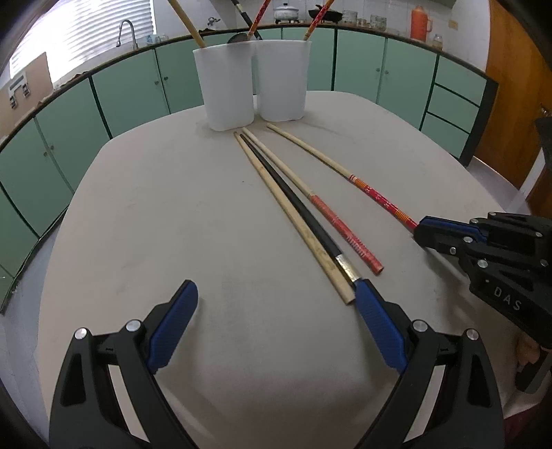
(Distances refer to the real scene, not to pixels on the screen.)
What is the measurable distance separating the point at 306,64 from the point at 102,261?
323 millimetres

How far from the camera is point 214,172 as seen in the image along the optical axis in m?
0.201

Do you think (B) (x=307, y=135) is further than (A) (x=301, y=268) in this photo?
Yes

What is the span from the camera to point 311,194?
0.168 metres

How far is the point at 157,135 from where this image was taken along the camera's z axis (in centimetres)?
28.0

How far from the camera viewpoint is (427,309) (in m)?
0.105

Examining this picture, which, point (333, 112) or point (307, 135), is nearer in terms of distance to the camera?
point (307, 135)

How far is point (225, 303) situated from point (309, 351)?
2.20 inches

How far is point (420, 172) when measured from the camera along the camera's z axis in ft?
0.652

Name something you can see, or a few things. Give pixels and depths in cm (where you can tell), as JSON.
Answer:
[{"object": "red-handled chopstick", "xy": [331, 217], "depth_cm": 15.3}, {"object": "wooden door", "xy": [510, 103]}, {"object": "orange flask", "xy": [419, 22]}, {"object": "beige table", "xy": [155, 207], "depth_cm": 17.4}, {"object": "plain bamboo chopstick", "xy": [293, 221], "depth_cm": 15.4}, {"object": "sink tap", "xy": [134, 40]}]

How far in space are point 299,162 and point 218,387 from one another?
0.199m

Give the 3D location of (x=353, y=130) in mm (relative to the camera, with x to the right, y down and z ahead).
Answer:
(104, -132, 258)

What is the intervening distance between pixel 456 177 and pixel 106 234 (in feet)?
1.330

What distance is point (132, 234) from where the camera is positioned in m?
0.154

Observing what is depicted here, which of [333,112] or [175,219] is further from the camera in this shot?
[333,112]

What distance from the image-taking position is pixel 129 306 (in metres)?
0.113

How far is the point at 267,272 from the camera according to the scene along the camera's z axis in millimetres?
131

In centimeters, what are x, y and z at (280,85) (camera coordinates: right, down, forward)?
(0.4, -18.5, 23.2)
